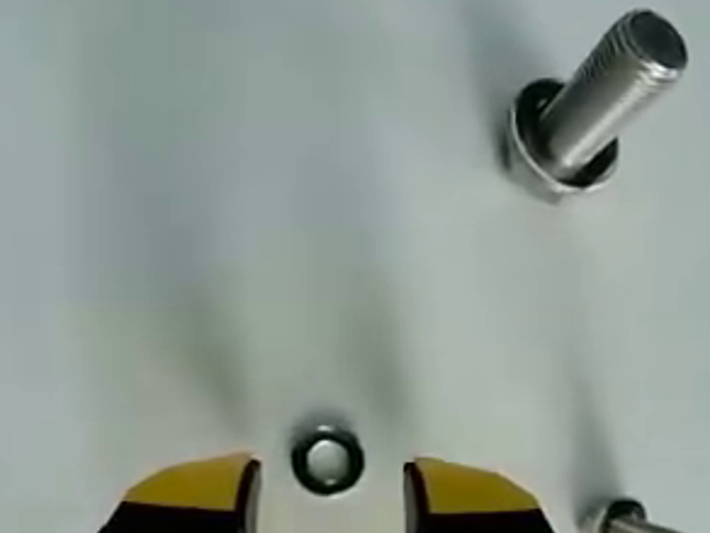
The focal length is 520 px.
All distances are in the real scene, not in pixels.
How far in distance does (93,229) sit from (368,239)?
82mm

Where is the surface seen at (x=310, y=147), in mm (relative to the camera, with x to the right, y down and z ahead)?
(-13, -36, 152)

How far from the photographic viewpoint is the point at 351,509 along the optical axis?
13.1 cm

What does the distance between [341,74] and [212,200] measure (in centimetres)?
5.8

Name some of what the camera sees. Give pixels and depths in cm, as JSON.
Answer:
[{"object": "large bolt", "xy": [594, 108], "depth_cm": 11.4}]

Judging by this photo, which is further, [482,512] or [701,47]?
[701,47]

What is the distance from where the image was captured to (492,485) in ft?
0.30

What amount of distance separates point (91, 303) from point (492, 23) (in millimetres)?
165

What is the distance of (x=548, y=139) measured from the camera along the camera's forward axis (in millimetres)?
136

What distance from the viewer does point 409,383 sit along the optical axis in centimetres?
14.0

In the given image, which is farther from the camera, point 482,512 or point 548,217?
point 548,217

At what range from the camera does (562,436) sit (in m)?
0.14

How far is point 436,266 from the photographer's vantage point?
14.7 centimetres

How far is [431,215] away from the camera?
15.0 centimetres

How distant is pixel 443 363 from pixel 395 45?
0.10 metres

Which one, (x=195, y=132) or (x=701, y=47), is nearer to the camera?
(x=195, y=132)

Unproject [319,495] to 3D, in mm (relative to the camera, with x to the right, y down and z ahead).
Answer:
(-8, 62, 130)

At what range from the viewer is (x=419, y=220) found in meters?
0.15
